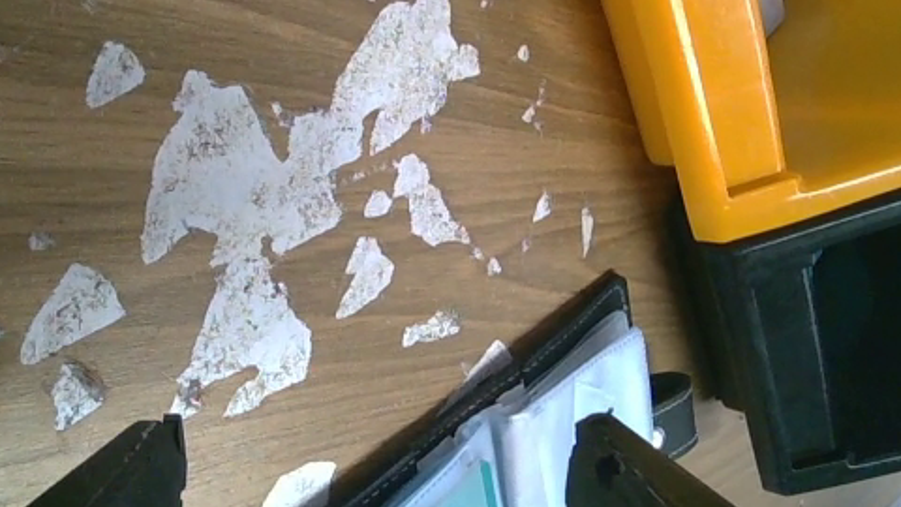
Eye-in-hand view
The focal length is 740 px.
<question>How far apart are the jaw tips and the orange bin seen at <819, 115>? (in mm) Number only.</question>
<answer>183</answer>
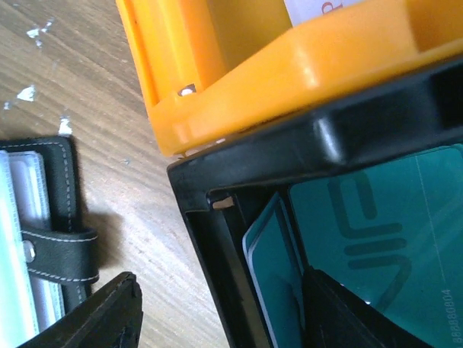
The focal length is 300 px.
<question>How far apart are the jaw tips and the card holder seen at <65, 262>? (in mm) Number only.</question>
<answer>68</answer>
